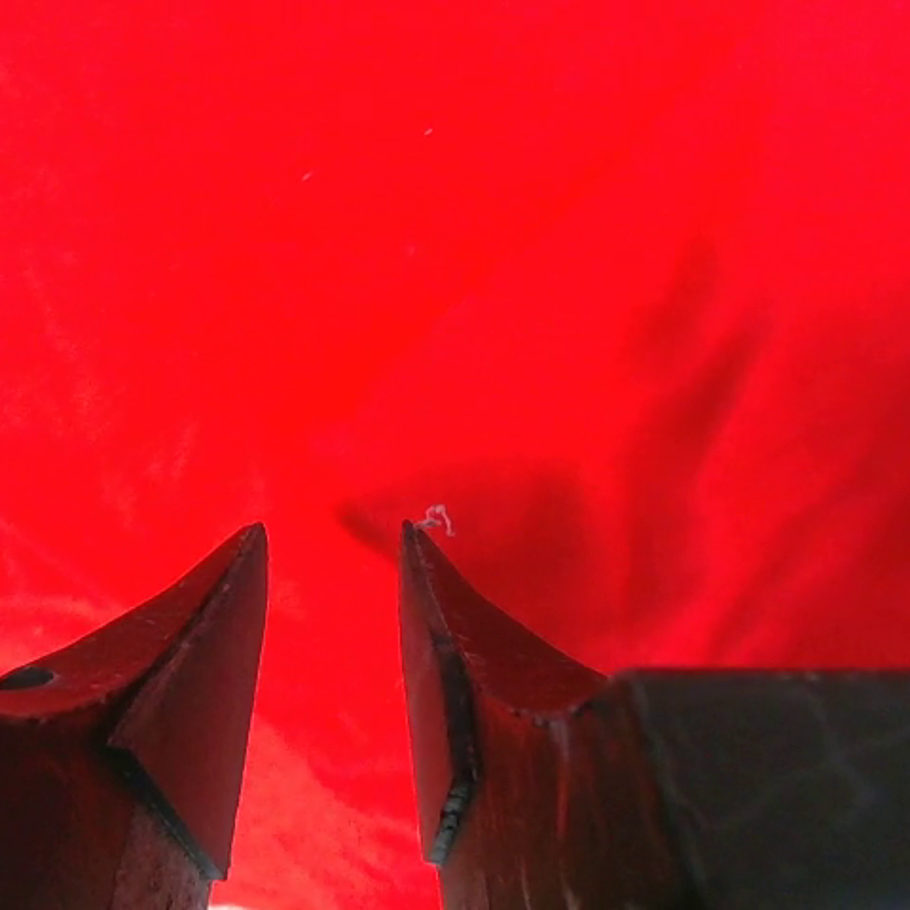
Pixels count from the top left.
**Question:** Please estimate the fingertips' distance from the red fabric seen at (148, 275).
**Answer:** 0.065 m

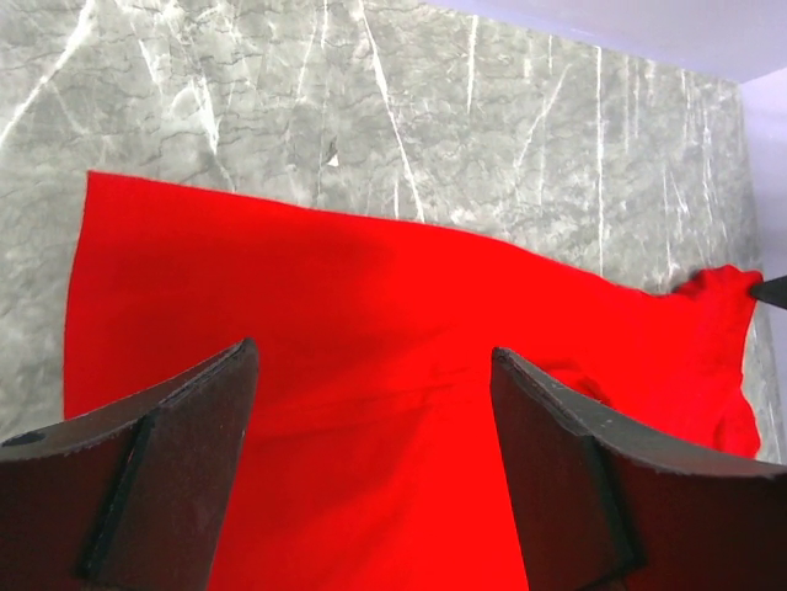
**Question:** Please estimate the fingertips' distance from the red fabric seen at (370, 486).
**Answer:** 0.117 m

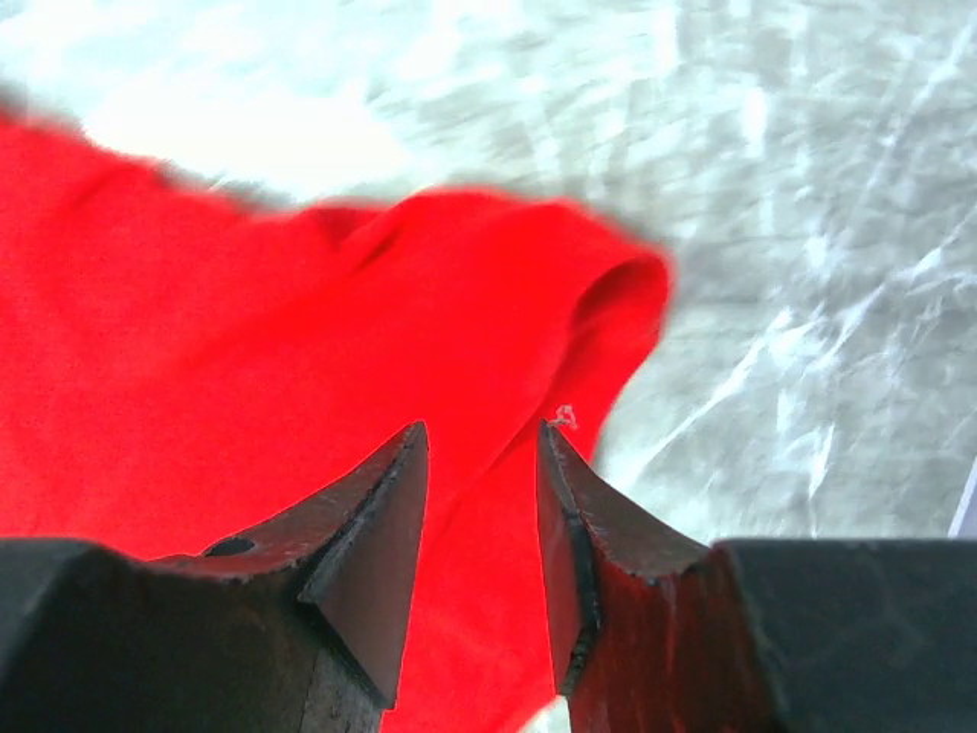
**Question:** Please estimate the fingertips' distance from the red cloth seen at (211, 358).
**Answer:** 0.144 m

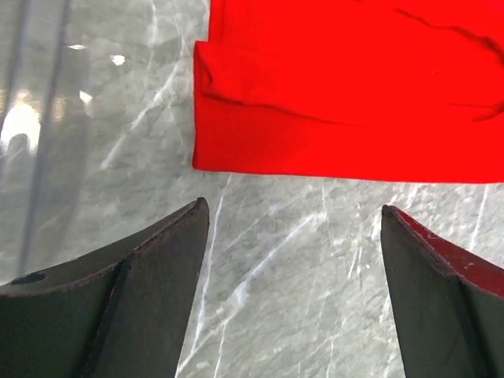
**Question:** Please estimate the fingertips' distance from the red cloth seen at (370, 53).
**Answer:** 0.217 m

